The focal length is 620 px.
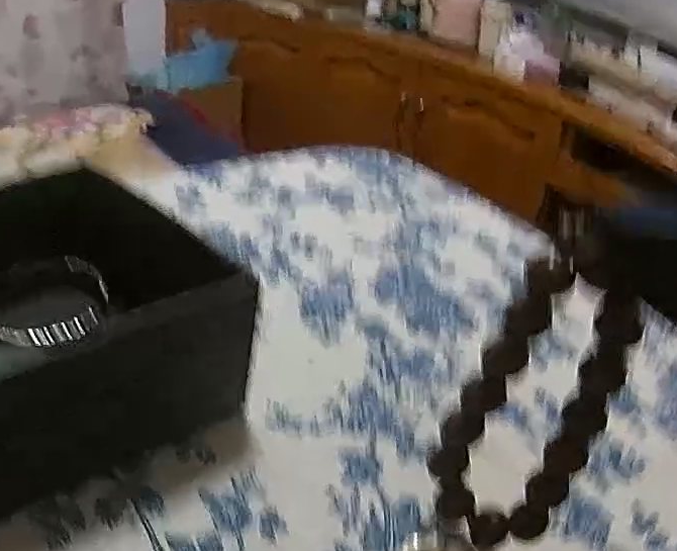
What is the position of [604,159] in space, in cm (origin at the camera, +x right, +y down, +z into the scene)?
(60.8, -29.1, 131.3)

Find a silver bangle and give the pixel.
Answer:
(40, 311)

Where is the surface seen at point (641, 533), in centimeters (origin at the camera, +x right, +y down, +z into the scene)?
(12.6, 9.0, 21.2)

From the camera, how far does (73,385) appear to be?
0.510 feet

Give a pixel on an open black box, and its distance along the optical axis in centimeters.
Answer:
(49,412), 15.3 centimeters

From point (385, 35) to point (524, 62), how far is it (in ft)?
1.27

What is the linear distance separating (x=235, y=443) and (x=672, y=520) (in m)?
0.19

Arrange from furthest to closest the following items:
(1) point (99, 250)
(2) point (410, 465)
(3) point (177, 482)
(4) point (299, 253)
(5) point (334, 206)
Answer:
(5) point (334, 206) > (4) point (299, 253) > (1) point (99, 250) > (2) point (410, 465) > (3) point (177, 482)

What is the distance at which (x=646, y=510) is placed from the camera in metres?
0.22

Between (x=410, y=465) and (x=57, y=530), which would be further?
(x=410, y=465)

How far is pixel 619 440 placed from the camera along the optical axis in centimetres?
25.8

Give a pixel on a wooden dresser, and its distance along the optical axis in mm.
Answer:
[443, 99], 1489 mm

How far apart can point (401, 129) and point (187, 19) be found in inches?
39.19

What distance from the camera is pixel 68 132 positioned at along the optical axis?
1.26m

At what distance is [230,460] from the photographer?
0.660 ft

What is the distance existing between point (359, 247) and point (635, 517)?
20.7 cm

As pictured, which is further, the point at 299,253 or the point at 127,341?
the point at 299,253

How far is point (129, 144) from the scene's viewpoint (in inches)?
48.31

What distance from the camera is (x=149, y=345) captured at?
17.1 cm

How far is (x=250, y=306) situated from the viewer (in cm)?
19.5
